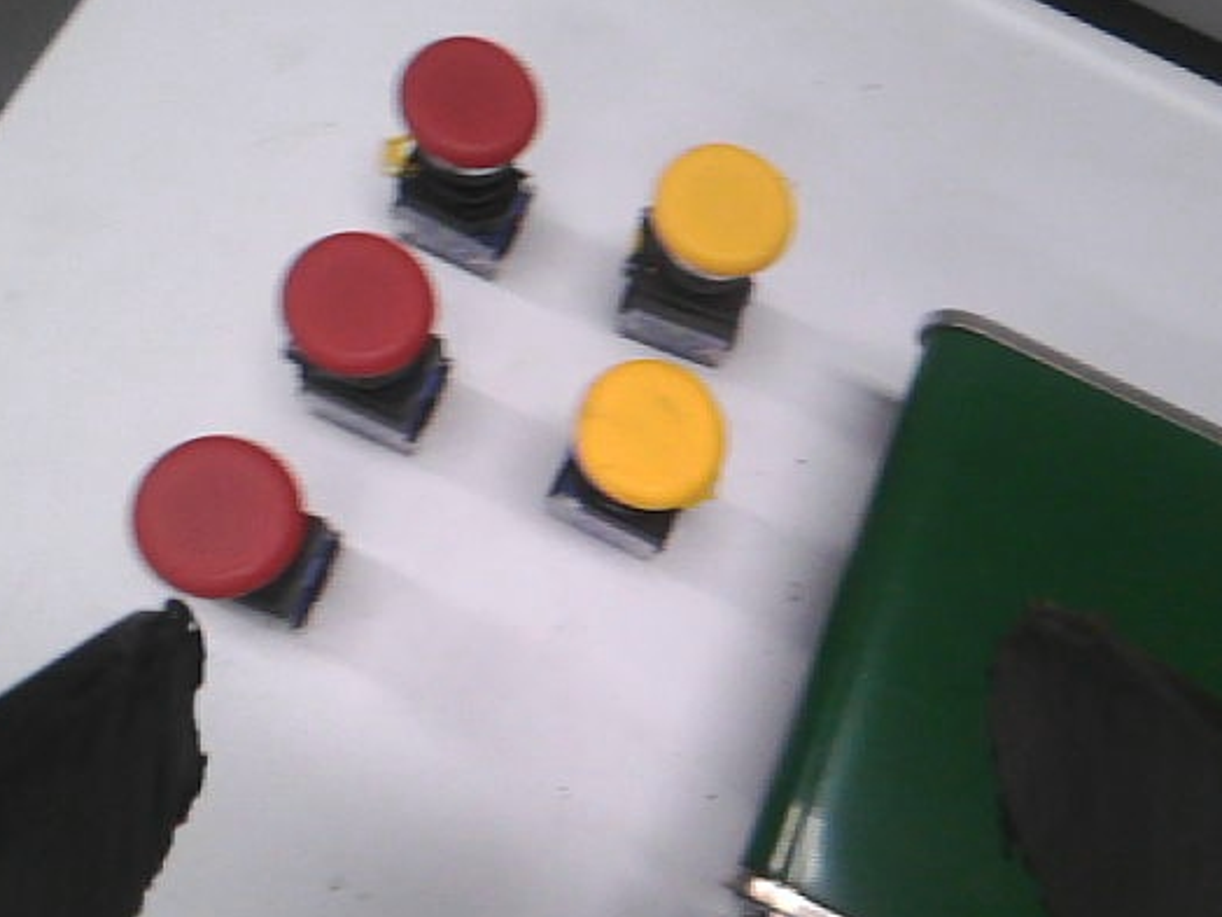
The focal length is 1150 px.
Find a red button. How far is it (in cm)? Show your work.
Location: (469, 96)
Edge pixels: (402, 103), (537, 103)
Size in the image = 537 - 402 = 135 px
True size ≈ 3.6 cm
Distance from the camera = focal length × true size / size in the image = 1150 × 3.6 / 135 = 30.7 cm
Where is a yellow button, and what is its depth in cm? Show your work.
Location: (649, 430)
Edge pixels: (650, 360), (650, 509)
Size in the image = 509 - 360 = 149 px
True size ≈ 3.8 cm
Distance from the camera = focal length × true size / size in the image = 1150 × 3.8 / 149 = 29.3 cm
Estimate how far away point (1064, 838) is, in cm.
10.2
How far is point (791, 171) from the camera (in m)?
0.399
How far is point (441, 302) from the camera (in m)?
0.368
